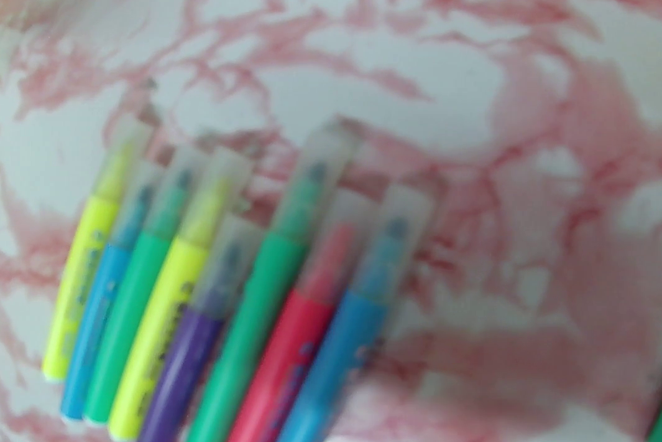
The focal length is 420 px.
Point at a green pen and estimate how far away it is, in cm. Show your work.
Location: (329, 149)
Edges: (248, 280), (285, 297)
Size in pixels = √((285 − 248)² + (297 − 280)²) = 41 px
Physical size ≈ 1.3 cm
Distance = focal length × physical size ÷ size in pixels = 420 × 1.3 ÷ 41 = 13.3 cm
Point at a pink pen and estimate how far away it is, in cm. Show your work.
Location: (310, 306)
Edges: (269, 339), (312, 358)
Size in pixels = √((312 − 269)² + (358 − 339)²) = 47 px
Physical size ≈ 1.5 cm
Distance = focal length × physical size ÷ size in pixels = 420 × 1.5 ÷ 47 = 13.4 cm
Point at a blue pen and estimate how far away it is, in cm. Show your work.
Location: (406, 209)
Edges: (320, 345), (363, 364)
Size in pixels = √((363 − 320)² + (364 − 345)²) = 47 px
Physical size ≈ 1.5 cm
Distance = focal length × physical size ÷ size in pixels = 420 × 1.5 ÷ 47 = 13.4 cm
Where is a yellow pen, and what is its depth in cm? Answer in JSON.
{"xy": [130, 141], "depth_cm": 15.7}
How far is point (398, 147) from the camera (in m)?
0.13
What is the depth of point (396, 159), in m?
0.13
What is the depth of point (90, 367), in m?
0.16
